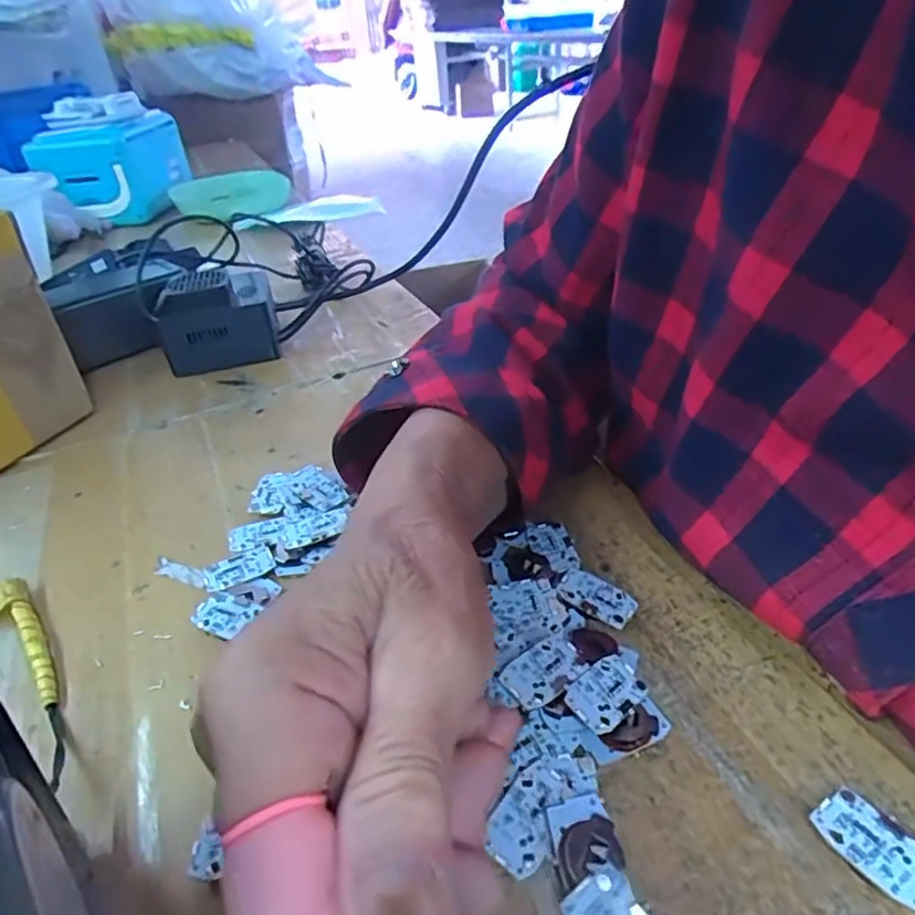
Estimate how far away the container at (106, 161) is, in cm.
78.8
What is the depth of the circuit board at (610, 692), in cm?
21.0
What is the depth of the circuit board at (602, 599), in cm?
25.2
